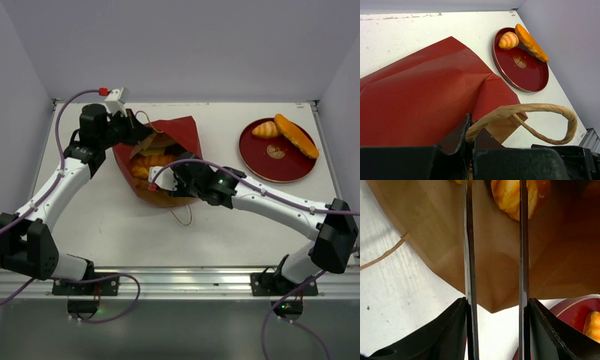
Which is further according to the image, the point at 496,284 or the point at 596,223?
the point at 596,223

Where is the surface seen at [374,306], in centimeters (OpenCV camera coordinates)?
(-11.3, 3.8, 28.7)

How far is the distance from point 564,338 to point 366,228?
22.9 centimetres

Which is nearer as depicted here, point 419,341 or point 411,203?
point 419,341

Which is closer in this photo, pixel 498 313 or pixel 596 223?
pixel 596 223

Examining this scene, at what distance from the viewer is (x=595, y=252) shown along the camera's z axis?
242 mm

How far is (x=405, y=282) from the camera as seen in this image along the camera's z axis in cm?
29.6

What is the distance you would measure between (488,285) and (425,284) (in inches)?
3.28

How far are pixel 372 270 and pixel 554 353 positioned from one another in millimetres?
241

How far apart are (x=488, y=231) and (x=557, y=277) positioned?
0.344 ft

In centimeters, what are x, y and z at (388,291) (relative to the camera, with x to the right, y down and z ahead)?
(-9.9, 2.3, 29.0)

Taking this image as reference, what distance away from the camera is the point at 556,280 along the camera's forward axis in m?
0.221

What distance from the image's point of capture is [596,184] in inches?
13.91

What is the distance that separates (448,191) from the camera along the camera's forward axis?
27.1cm

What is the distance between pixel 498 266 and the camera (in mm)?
286

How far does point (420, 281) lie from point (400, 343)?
9.03 inches

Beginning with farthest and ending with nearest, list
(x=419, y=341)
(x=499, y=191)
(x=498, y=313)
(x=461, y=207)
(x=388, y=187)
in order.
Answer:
1. (x=498, y=313)
2. (x=461, y=207)
3. (x=499, y=191)
4. (x=388, y=187)
5. (x=419, y=341)

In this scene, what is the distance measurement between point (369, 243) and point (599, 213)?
275 mm

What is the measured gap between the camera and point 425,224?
26.2 cm

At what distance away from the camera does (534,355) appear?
111 millimetres

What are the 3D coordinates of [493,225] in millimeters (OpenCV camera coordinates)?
(16, -52, 300)

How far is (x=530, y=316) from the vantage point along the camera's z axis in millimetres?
125

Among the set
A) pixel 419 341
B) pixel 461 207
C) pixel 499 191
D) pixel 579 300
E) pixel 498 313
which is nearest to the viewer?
pixel 419 341
